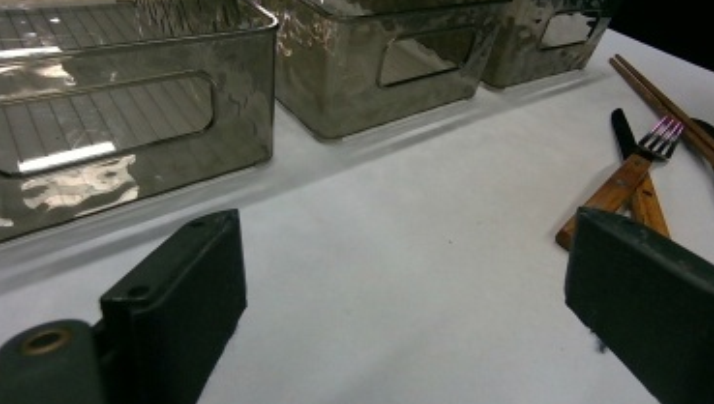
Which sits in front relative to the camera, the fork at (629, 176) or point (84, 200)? point (84, 200)
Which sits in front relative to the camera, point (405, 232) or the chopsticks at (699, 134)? point (405, 232)
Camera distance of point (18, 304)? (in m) 0.158 meters
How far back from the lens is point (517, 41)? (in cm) 31.7 centimeters
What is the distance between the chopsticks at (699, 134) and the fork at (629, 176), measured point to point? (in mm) 127 millimeters
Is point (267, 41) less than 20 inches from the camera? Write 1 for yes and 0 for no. 1
